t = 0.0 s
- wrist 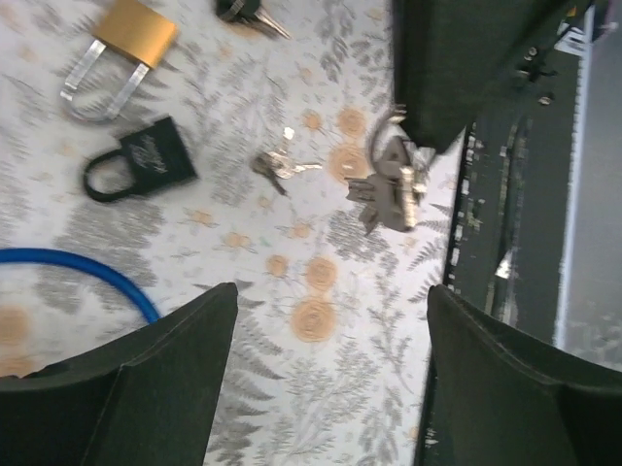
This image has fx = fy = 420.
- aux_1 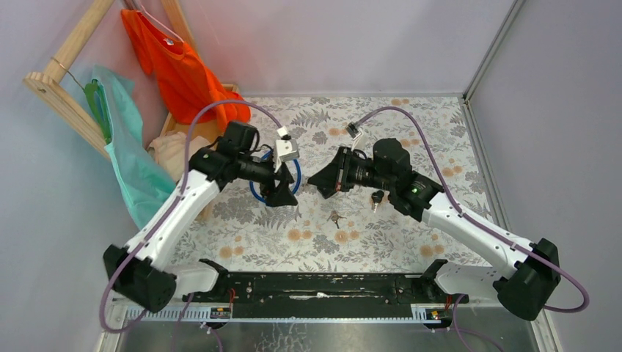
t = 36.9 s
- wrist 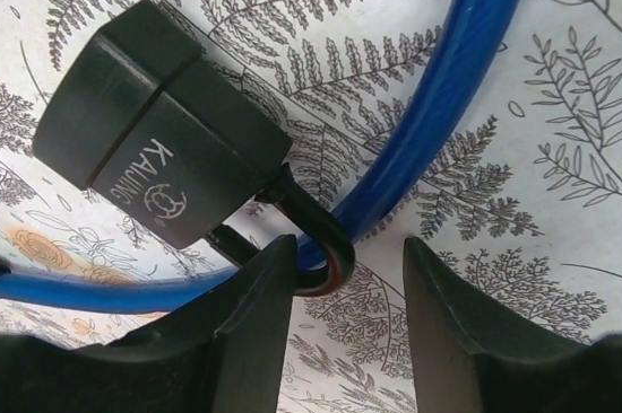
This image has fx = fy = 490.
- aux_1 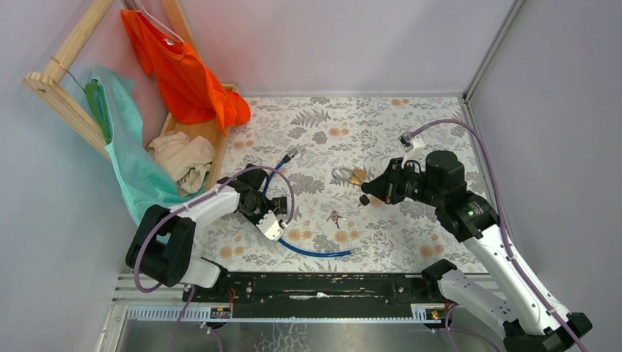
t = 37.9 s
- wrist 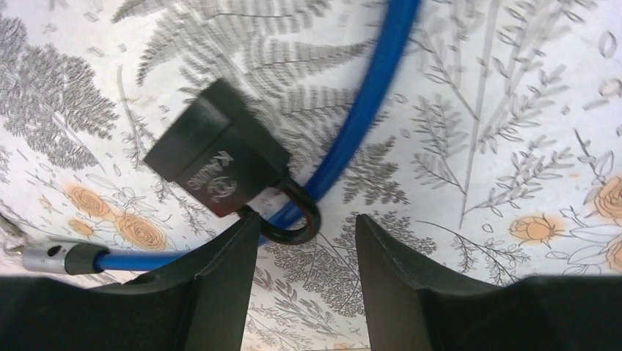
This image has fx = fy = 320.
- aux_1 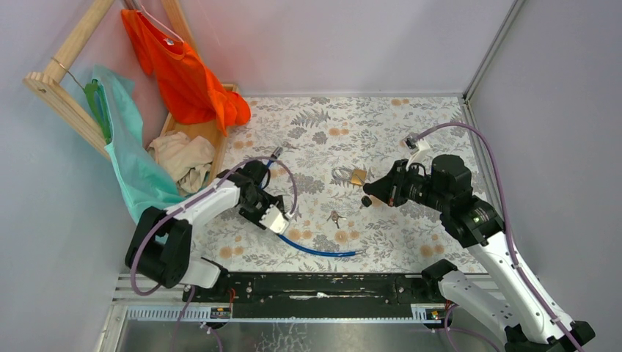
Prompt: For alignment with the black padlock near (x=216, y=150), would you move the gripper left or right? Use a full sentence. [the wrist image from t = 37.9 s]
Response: Aligning the TCP with the black padlock near (x=216, y=150) requires a shift to the left.

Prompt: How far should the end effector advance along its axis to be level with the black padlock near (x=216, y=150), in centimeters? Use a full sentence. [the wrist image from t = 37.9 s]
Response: The remaining forward travel before the fingers are even with the black padlock near (x=216, y=150) is 1.2 centimetres.

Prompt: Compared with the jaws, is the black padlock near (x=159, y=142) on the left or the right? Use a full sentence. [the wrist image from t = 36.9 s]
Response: To line up with the black padlock near (x=159, y=142), the gripper must shift left.

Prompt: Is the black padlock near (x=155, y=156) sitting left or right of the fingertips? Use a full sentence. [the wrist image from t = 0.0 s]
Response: For alignment with the black padlock near (x=155, y=156), the direction of travel is left.

